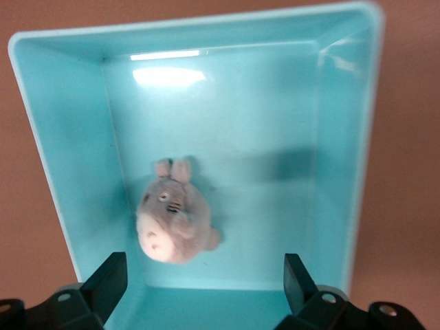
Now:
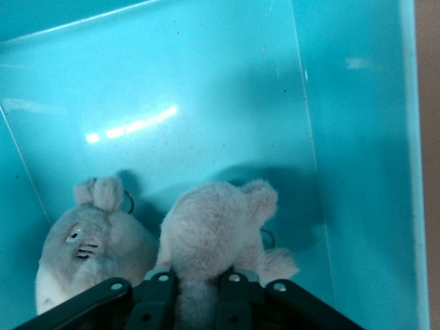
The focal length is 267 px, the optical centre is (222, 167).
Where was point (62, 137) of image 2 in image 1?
[144, 126]
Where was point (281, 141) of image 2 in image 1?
[293, 154]
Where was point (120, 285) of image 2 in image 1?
on the gripper
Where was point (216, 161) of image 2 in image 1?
[247, 159]
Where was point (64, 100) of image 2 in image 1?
[152, 101]
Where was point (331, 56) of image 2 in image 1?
[334, 114]
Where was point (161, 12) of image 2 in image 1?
[230, 55]
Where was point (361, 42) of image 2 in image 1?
[350, 119]
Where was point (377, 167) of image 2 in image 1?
[345, 187]
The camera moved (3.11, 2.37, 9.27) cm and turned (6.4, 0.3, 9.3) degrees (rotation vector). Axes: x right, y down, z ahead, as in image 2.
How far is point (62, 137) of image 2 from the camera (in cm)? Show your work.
Match in image 1: (144, 126)
Lens distortion: small
With the camera's turn undone = (144, 126) rotated by (-6.4, -0.3, -9.3) degrees = (140, 169)
Parallax in x = 140 - 62 = 78 px
Pixels from centre = 140 - 222 = -82 px
Depth = (focal length * move right - pixels from centre * move ahead) / parallax = (267 * 3.11 - (-82) * 9.27) / 78 = (830.37 - (-760.14)) / 78 = 1590.51 / 78 = 20.4 cm
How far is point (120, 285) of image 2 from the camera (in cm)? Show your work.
Match in image 1: it moves with the camera, so can't triangulate
Depth by eye ~ 11.3 cm
